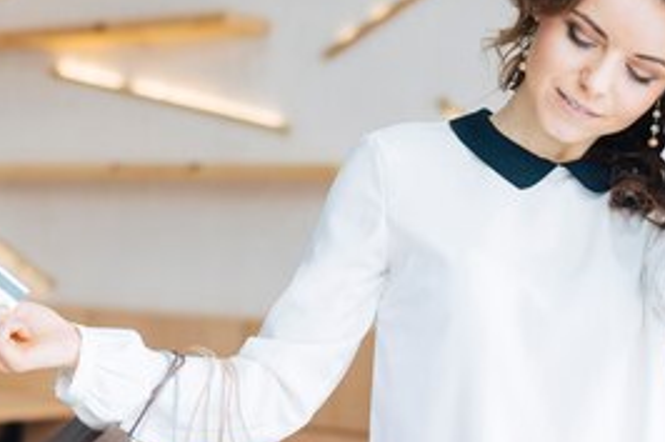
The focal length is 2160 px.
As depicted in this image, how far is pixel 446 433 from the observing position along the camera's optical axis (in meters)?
1.68

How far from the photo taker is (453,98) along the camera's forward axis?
508 centimetres

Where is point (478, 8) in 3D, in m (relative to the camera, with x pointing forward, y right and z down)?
(5.02, 0.34, -0.49)

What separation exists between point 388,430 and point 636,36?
1.20 feet

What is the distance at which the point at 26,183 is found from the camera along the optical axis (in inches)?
245

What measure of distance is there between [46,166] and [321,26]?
3.43 feet

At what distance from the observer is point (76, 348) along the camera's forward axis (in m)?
1.67

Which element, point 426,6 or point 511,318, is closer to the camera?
point 511,318

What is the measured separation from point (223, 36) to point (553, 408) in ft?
13.3

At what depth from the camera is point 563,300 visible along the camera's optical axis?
170 centimetres

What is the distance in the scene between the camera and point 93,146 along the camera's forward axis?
19.8 ft

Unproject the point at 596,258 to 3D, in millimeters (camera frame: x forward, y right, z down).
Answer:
(1715, 210, 30)

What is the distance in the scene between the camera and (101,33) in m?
5.80

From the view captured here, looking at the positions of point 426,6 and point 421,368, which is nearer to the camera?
point 421,368

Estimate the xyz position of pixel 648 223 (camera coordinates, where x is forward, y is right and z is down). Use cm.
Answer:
(173, 25, 0)

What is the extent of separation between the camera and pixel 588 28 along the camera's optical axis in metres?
1.70

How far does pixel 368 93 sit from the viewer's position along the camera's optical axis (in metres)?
5.27

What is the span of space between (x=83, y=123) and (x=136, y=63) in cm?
26

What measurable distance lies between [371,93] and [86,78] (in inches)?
44.0

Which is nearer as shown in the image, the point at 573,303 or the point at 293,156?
the point at 573,303

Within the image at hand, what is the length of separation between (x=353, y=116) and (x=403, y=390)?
143 inches
